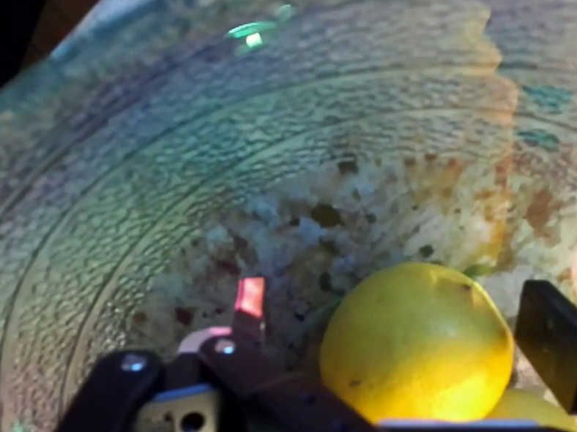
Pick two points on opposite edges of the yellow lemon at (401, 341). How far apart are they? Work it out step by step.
Actual span ≈ 5.9 cm
Edge pixels: (321, 344), (513, 339)
Apparent span = sqrt((513 - 321)^2 + (344 - 339)^2) = 192 px
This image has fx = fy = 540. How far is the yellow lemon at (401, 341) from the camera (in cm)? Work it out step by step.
Distance = focal length * actual span / apparent span = 540 * 5.9 / 192 = 16.6 cm
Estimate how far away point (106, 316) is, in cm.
17.3
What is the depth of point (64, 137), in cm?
10.7
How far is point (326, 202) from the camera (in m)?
0.194
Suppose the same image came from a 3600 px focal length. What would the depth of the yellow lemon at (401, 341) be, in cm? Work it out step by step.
Distance = focal length * actual span / apparent span = 3600 * 5.9 / 192 = 110.6 cm
